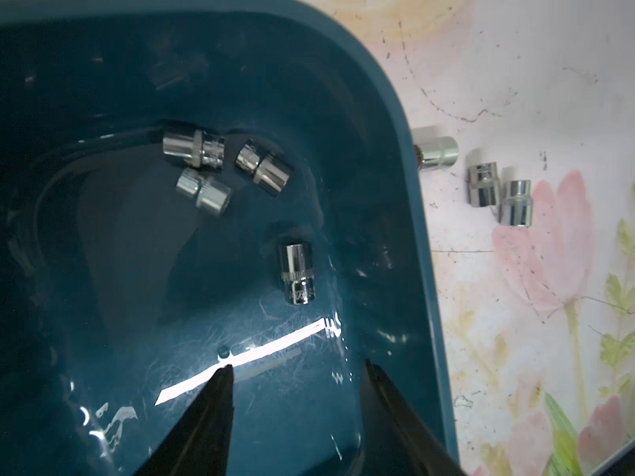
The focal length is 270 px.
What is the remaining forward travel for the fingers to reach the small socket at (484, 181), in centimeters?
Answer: 10.2 centimetres along the approach axis.
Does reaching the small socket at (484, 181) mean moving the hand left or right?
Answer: Hmm, right.
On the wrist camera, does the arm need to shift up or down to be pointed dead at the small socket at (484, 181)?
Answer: Shift up, then it points at the small socket at (484, 181).
